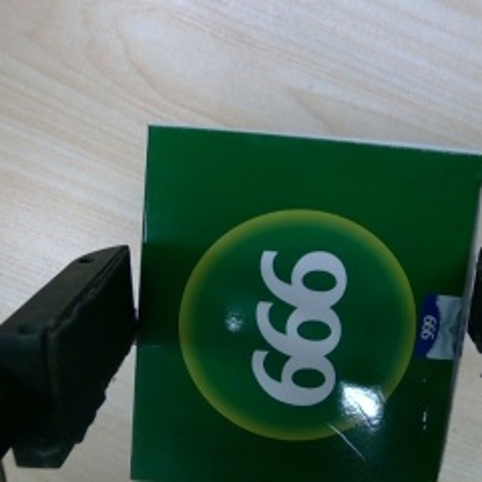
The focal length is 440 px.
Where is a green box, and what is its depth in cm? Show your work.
Location: (308, 231)
Edges: (142, 302), (460, 323)
Size in pixels = √((460 − 142)² + (323 − 302)²) = 319 px
Physical size ≈ 6.3 cm
Distance = focal length × physical size ÷ size in pixels = 440 × 6.3 ÷ 319 = 8.7 cm
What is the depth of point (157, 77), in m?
0.17
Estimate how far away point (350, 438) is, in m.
0.09
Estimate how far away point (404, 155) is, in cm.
8.1
